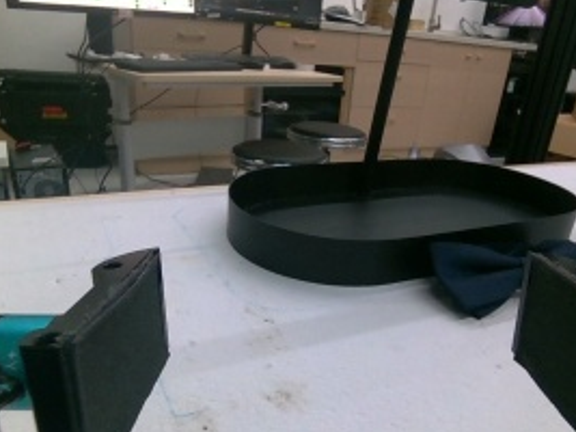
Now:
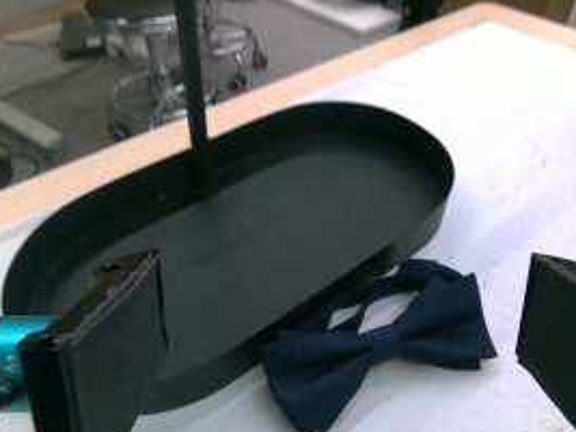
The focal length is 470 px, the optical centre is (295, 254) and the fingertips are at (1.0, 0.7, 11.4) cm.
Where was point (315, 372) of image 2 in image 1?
[474, 273]
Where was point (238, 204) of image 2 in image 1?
[390, 208]
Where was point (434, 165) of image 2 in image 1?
[552, 208]
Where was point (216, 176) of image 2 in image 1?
[372, 193]
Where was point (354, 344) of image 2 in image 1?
[509, 260]
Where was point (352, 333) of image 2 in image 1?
[506, 255]
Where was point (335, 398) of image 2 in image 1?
[492, 292]
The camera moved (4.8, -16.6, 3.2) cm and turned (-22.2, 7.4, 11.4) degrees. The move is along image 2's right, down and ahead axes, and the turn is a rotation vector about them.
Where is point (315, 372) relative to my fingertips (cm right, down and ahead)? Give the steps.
Same point in image 1: (474, 273)
Lens distortion: small
Corrected for the turn = (474, 273) rotated by (22.2, -7.4, -11.4) degrees = (399, 56)
Shift in y = 56 - 372 = -316 px
Pixels from centre = 56 - 254 = -198 px
Depth = (focal length * move down - pixels from centre * move ahead) / shift = (470 * (-16.6) - (-198) * 3.2) / (-316) = (-7802 - (-633.6)) / (-316) = -7168.4 / (-316) = 22.7 cm
Right of the camera = (x - centre x) * depth / focal length = (315 - 295) * 22.7 / 470 = 1.0 cm
Down from the camera = (y - centre y) * depth / focal length = (372 - 254) * 22.7 / 470 = 5.7 cm
Offset = (right, down, depth) - fingertips = (1.0, 5.7, 22.7) - (1.0, 0.7, 11.4) = (0.0, 5.0, 11.3) cm
Between the fingers? no
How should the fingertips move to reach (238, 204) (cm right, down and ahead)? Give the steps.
Same point in image 1: (390, 208)
Lens distortion: small
Corrected for the turn = (390, 208) rotated by (22.2, -7.4, -11.4) degrees = (304, -5)
Shift in y = -5 - 204 = -209 px
Pixels from centre = -5 - 254 = -259 px
Depth = (focal length * move down - pixels from centre * move ahead) / shift = (470 * (-16.6) - (-259) * 3.2) / (-209) = (-7802 - (-828.8)) / (-209) = -6973.2 / (-209) = 33.4 cm
Right of the camera = (x - centre x) * depth / focal length = (238 - 295) * 33.4 / 470 = -4.1 cm
Down from the camera = (y - centre y) * depth / focal length = (204 - 254) * 33.4 / 470 = -3.6 cm
Offset = (right, down, depth) - fingertips = (-4.1, -3.6, 33.4) - (1.0, 0.7, 11.4) = (-5.1, -4.3, 22.0) cm
Between the fingers? no
